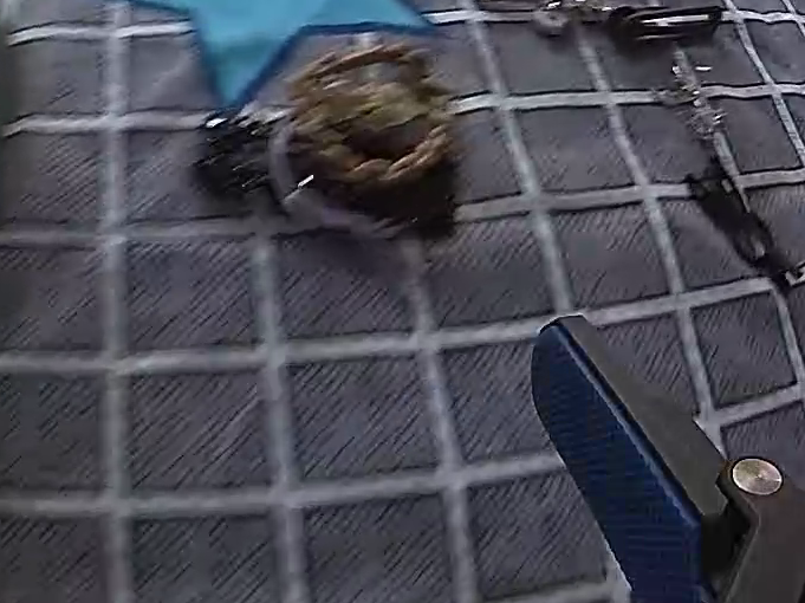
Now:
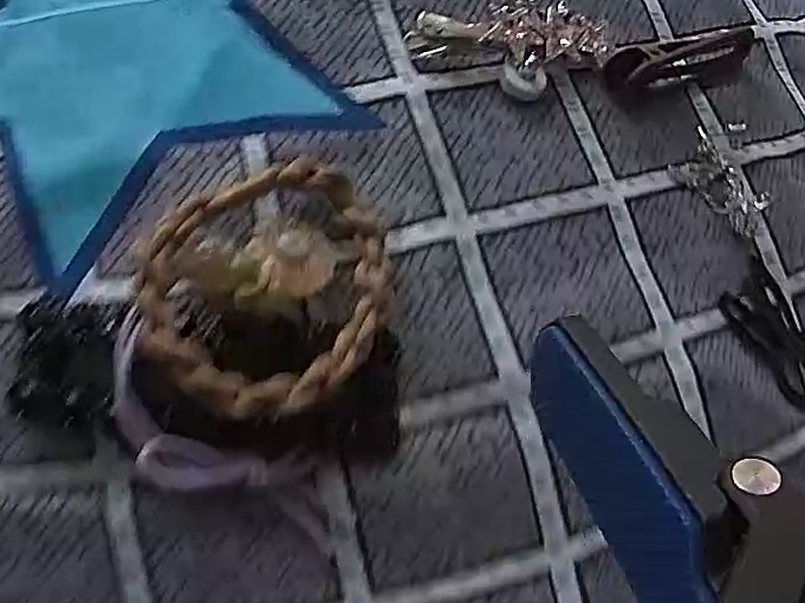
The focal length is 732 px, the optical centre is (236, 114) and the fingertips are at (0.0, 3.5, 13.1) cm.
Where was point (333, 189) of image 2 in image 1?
[418, 65]
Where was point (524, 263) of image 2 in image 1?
[544, 130]
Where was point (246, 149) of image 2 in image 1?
[360, 40]
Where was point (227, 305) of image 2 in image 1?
[348, 117]
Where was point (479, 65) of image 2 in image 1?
[519, 10]
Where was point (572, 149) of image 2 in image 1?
[581, 68]
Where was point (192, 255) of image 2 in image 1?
[324, 90]
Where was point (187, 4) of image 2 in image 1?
out of view
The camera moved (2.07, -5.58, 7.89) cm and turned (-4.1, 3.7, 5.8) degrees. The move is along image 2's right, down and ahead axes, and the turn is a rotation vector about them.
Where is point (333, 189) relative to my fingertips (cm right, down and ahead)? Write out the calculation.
In image 1: (418, 65)
Lens distortion: small
With the camera's turn undone = (418, 65) rotated by (4.1, -3.7, -5.8) degrees = (361, -3)
Disparity in y = -3 - 189 = -192 px
Pixels from centre = -3 - 114 = -117 px
Depth = (focal length · move down - pixels from centre · move ahead) / disparity = (732 · (-5.58) - (-117) · 7.89) / (-192) = (-4084.56 - (-923.13)) / (-192) = -3161.43 / (-192) = 16.5 cm
Right of the camera = (x - centre x) · depth / focal length = (333 - 236) · 16.5 / 732 = 2.2 cm
Down from the camera = (y - centre y) · depth / focal length = (189 - 114) · 16.5 / 732 = 1.7 cm
From the fingertips = (right, down, depth) - fingertips = (2.2, 1.7, 16.5) - (0.0, 3.5, 13.1) = (2.2, -1.8, 3.4) cm
Between the fingers? no
